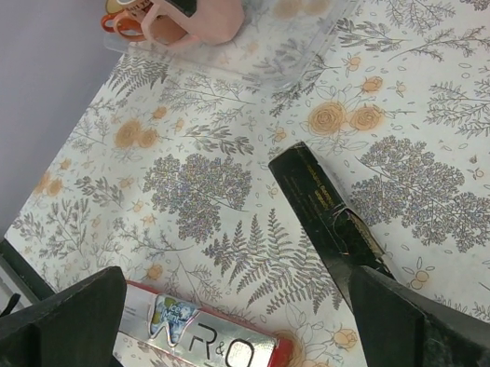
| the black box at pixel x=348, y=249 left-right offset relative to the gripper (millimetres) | 86 right |
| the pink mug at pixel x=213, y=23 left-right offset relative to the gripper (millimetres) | 29 left |
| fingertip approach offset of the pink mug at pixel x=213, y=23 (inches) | 16.3 |
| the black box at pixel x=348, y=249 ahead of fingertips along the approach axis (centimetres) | 10.6 |
